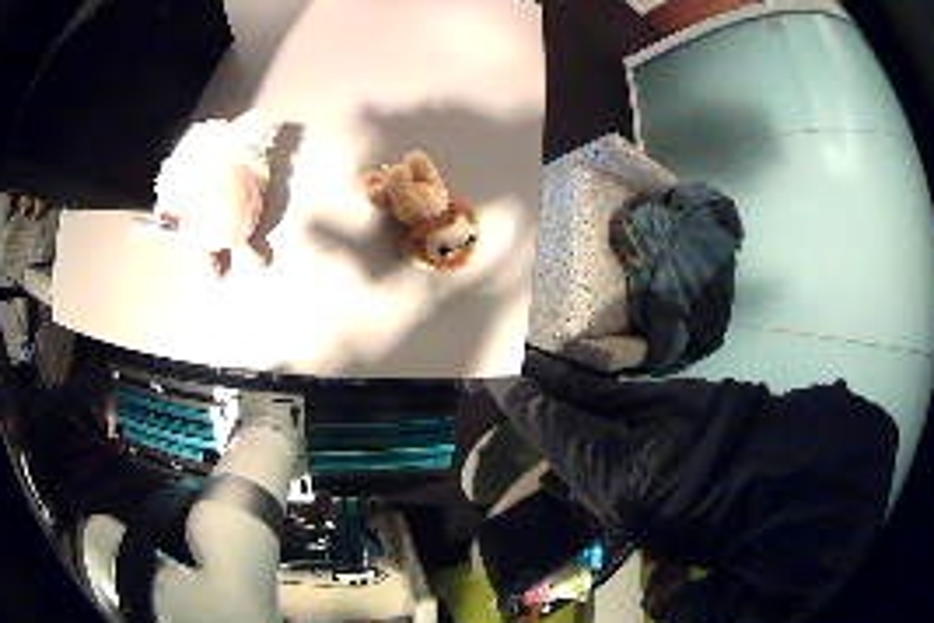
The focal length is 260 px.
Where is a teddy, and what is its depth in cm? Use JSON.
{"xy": [411, 190], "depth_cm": 24.9}
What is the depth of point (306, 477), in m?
0.307
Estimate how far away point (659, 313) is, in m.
0.876
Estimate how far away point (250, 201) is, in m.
0.192
